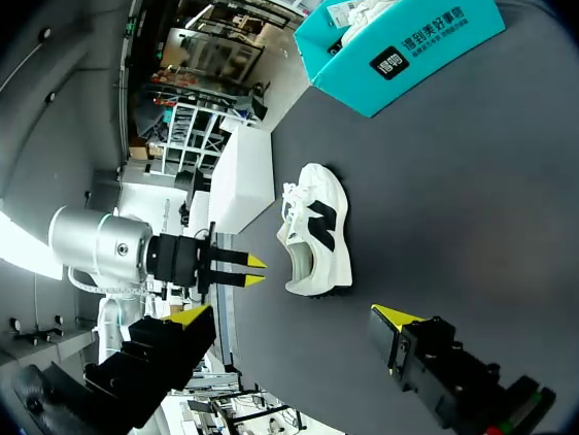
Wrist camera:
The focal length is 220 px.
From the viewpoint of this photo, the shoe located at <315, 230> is 39.9 centimeters away.
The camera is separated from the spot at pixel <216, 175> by 92.4 centimeters.
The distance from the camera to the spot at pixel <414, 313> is 27.0 centimeters.
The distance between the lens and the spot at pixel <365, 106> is 36.9 centimeters.
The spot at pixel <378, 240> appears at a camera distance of 35.8 centimeters.
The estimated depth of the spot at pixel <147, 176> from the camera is 436.0 centimeters.
